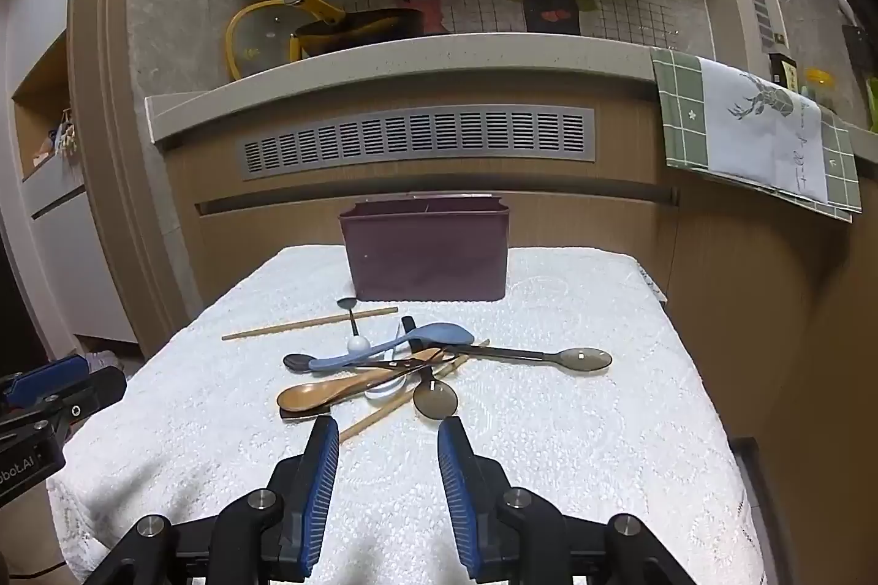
> Does the maroon bin @ column 426, row 247 stretch wider than 8.1 centimeters? (yes/no)
yes
> What depth does the camera see the white cloth @ column 634, row 438 at? Answer in a sentence.
The distance from the camera to the white cloth @ column 634, row 438 is 22.2 centimeters.
> Camera-to-wooden chopstick @ column 382, row 310 range? Answer in a sentence.
The distance between the lens and the wooden chopstick @ column 382, row 310 is 42.2 centimeters.
